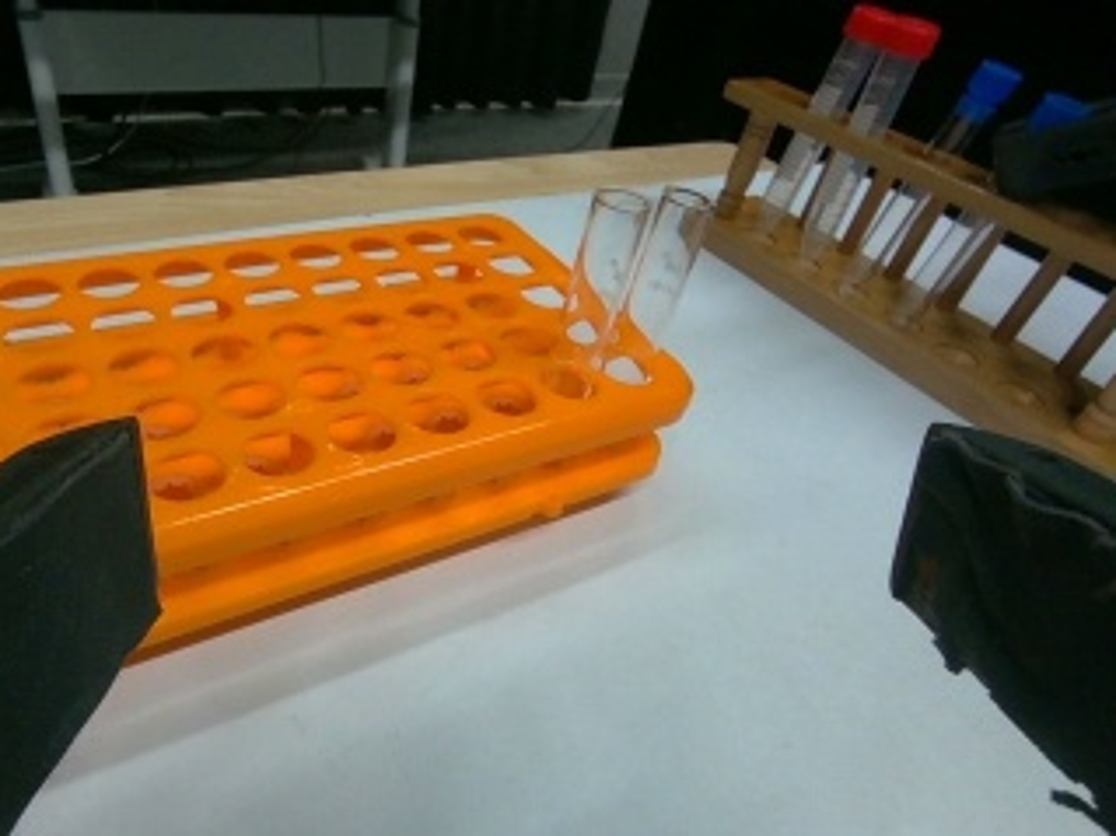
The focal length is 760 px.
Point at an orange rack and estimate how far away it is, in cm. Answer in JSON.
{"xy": [323, 362], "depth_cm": 21.9}
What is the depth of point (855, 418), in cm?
32.3
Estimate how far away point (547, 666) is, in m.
0.208
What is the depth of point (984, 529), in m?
0.073
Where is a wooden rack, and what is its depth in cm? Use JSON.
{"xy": [1019, 393], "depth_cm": 33.2}
